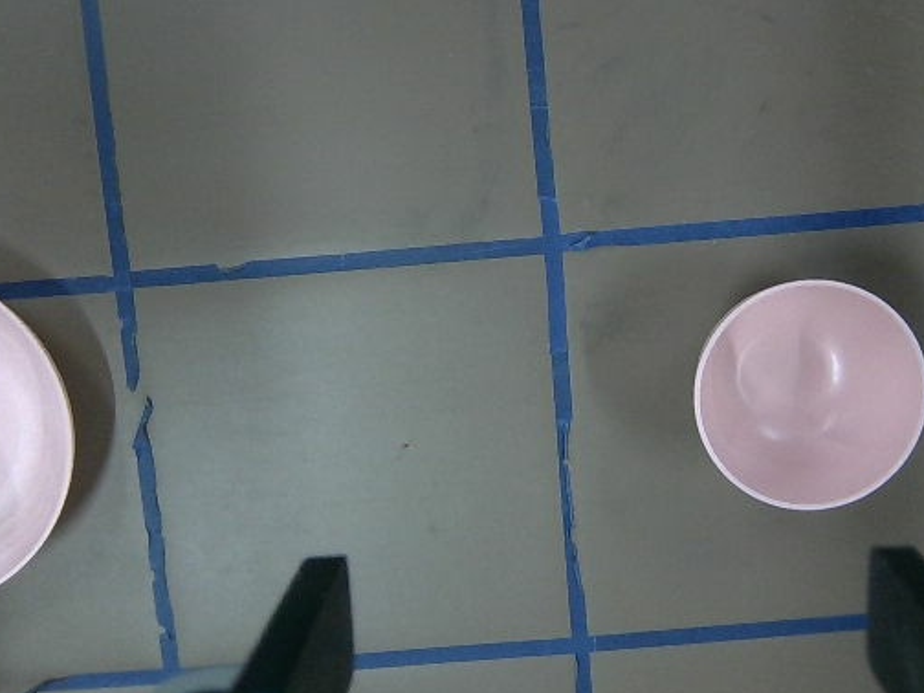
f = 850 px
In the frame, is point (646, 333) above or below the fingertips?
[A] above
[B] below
A

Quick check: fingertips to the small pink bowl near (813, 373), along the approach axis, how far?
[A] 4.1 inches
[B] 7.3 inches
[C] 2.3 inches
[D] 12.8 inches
D

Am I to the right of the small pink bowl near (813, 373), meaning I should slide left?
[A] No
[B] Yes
A

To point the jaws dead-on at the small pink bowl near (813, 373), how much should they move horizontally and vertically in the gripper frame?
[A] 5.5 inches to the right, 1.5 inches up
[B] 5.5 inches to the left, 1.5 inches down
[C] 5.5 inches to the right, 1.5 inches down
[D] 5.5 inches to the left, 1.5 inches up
C

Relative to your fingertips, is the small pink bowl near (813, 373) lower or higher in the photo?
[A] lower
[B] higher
B

